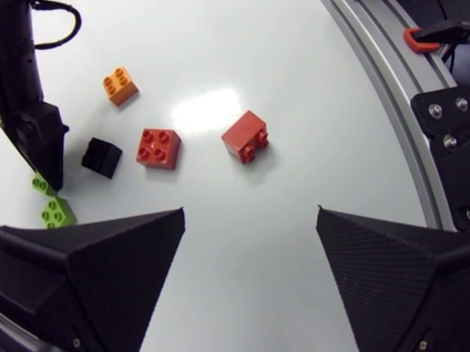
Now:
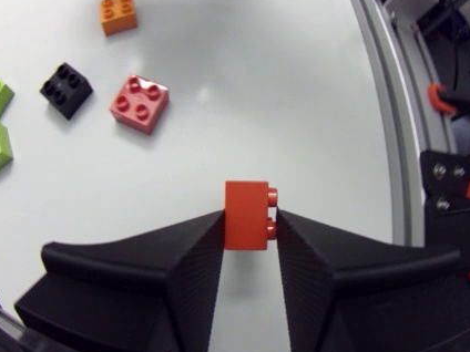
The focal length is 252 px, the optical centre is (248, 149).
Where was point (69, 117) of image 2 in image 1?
[110, 177]
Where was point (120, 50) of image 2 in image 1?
[130, 114]
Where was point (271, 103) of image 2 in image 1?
[261, 110]
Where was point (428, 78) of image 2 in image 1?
[402, 25]
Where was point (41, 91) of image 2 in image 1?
[83, 164]
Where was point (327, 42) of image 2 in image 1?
[298, 36]
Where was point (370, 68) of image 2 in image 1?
[346, 40]
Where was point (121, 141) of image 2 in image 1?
[153, 182]
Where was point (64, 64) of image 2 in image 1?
[93, 139]
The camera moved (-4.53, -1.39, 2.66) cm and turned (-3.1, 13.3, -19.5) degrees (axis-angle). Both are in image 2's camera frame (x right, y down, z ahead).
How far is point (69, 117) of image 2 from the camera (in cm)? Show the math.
In image 1: (110, 177)
Lens distortion: too large to triangulate
Estimated depth ≈ 15.4 cm
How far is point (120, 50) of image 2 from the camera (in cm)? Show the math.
In image 1: (130, 114)
Lens distortion: too large to triangulate
Estimated depth ≈ 18.2 cm
